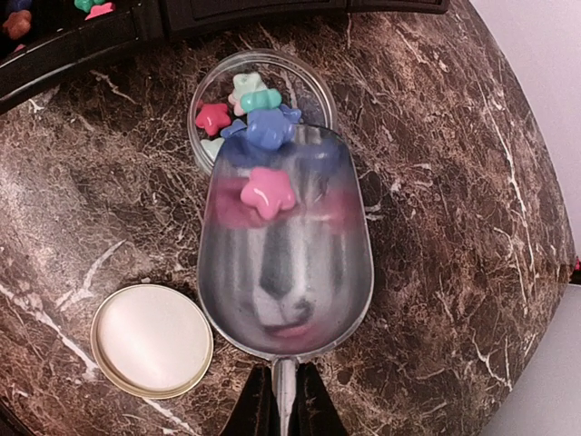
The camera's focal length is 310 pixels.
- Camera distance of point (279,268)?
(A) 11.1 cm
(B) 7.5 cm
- A
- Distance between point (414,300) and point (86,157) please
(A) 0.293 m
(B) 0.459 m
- A
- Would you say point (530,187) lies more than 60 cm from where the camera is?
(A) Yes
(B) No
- B
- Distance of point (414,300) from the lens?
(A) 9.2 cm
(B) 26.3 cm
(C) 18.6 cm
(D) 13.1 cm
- B
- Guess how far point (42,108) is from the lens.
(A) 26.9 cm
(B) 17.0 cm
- B
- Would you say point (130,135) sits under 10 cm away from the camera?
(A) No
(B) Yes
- A
